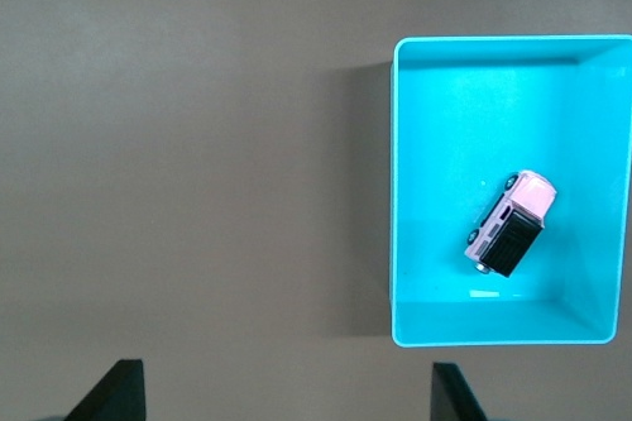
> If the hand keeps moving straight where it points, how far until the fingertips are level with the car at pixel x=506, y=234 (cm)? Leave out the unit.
34.8
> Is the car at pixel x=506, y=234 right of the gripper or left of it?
right
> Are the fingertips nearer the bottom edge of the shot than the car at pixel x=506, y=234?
yes
